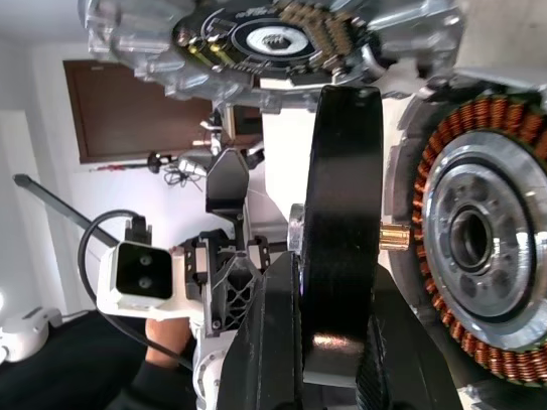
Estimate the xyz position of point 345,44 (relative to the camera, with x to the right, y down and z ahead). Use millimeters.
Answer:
(17, -39, 96)

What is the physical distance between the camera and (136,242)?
0.912 feet

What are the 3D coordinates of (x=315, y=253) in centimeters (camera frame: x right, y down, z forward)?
(0.7, 0.8, 7.0)

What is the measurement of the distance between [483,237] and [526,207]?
0.023 metres

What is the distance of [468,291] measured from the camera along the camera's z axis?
122 millimetres

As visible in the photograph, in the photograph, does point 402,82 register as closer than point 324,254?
No

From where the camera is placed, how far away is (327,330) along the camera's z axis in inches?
2.80

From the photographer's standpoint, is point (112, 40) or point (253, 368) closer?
point (253, 368)

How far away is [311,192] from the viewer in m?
0.071

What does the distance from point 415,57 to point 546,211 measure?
0.160 ft

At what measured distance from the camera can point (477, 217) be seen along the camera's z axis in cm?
11.9

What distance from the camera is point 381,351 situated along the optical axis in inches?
2.57

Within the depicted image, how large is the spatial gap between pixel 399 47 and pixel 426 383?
0.235 ft

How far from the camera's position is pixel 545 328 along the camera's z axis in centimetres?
9.8

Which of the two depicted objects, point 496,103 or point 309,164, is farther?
point 496,103

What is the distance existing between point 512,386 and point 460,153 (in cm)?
6.9

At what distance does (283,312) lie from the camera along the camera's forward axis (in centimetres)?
6.9
